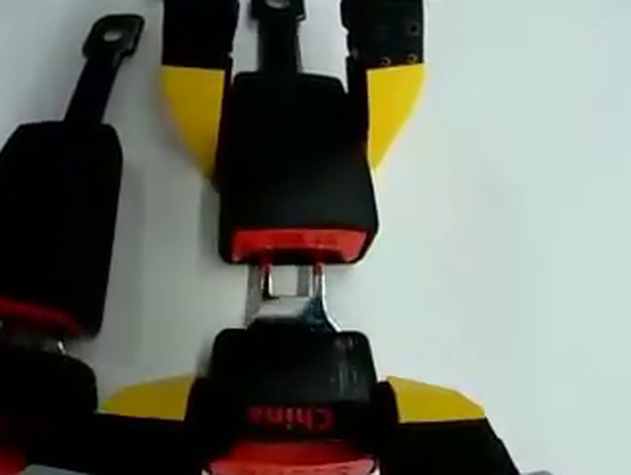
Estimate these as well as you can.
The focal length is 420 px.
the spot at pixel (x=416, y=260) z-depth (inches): 7
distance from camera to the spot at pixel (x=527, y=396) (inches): 6
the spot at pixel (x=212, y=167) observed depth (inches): 6
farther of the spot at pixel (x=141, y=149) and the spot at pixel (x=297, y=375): spot at pixel (x=141, y=149)
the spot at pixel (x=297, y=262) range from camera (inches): 6
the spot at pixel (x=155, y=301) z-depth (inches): 6
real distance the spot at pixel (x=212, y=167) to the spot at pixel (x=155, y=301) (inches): 2
